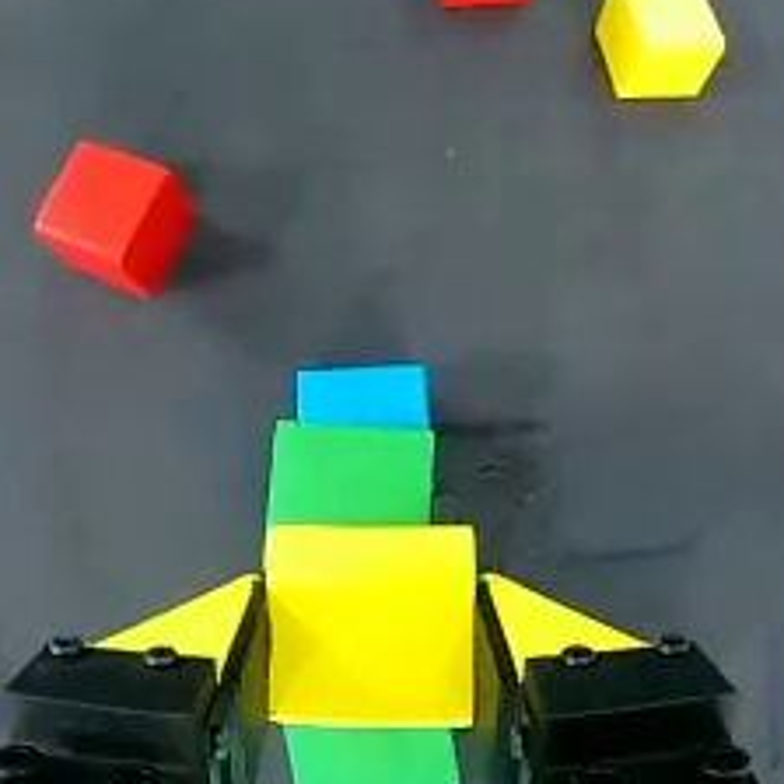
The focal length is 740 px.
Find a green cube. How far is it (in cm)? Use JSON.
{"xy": [341, 474], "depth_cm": 13.2}
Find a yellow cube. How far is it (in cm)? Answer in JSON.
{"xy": [659, 29], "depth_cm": 20.4}
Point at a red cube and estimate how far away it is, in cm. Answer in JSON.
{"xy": [120, 211], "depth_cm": 18.3}
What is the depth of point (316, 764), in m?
0.12
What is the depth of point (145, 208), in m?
0.18
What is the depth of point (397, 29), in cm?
23.8
